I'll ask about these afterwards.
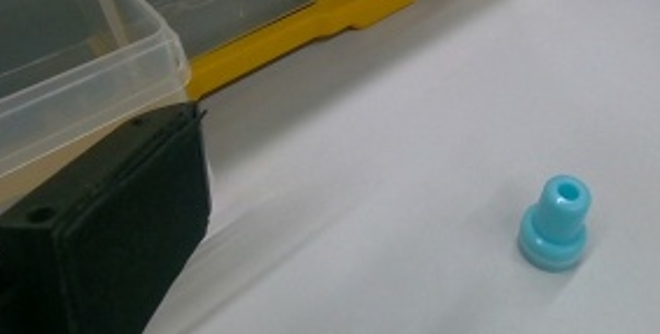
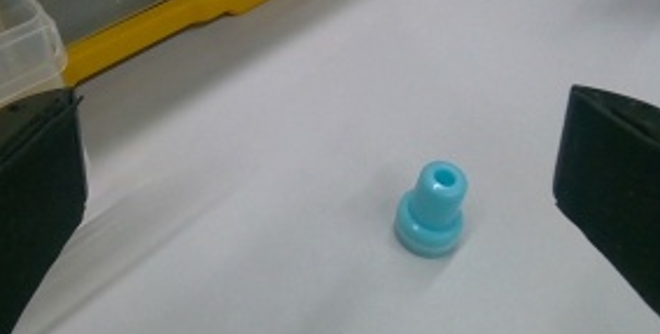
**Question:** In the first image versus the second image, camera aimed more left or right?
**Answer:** left

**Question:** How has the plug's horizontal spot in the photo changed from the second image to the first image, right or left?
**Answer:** right

